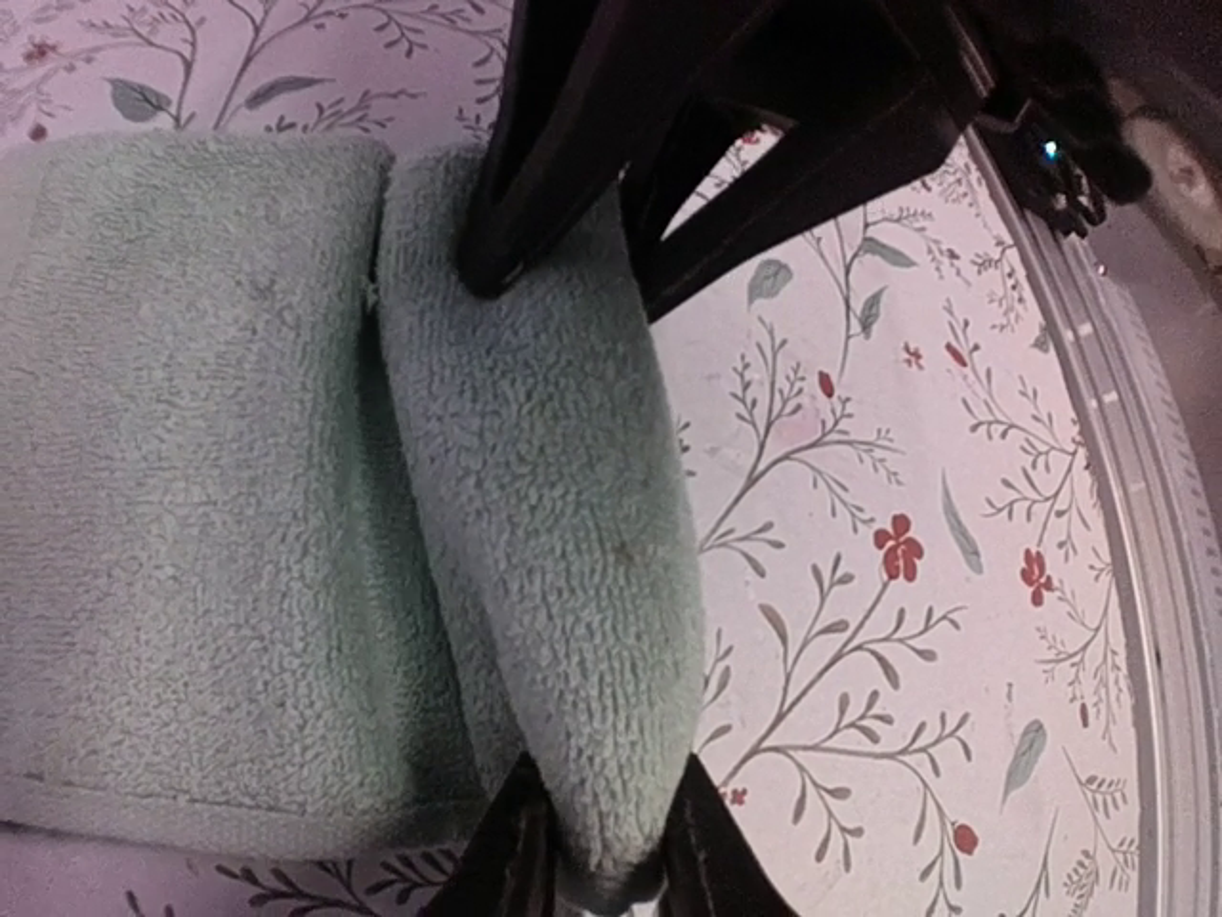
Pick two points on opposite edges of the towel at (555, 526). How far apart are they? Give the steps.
Actual size ≈ 3.7 cm
Edges: (428, 555), (685, 497)
Size in the image = √((685 − 428)² + (555 − 497)²) = 263 px
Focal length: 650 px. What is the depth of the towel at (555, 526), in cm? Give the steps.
Depth = focal length × actual size ÷ size in the image = 650 × 3.7 ÷ 263 = 9.1 cm
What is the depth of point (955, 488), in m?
0.17
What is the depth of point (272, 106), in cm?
14.7
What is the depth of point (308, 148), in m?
0.12
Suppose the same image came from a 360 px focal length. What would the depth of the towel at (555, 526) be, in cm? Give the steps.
Depth = focal length × actual size ÷ size in the image = 360 × 3.7 ÷ 263 = 5.1 cm
